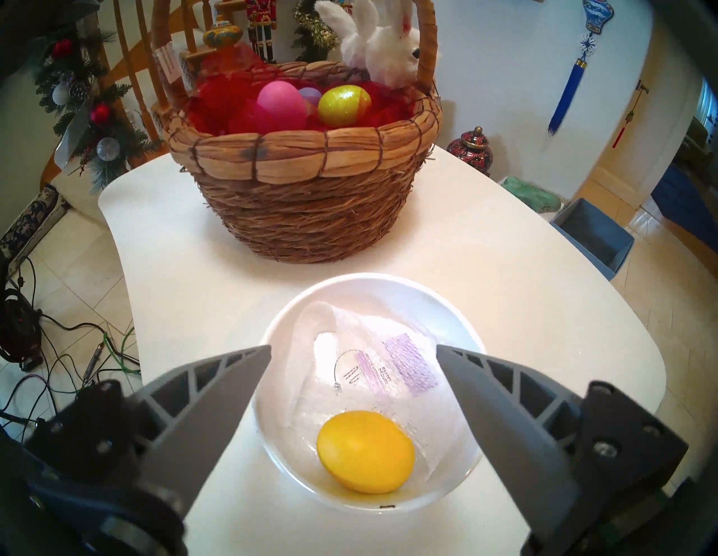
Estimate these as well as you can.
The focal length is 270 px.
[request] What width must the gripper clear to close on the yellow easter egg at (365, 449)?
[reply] 5.0 cm
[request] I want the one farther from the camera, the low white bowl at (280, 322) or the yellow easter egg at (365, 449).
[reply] The low white bowl
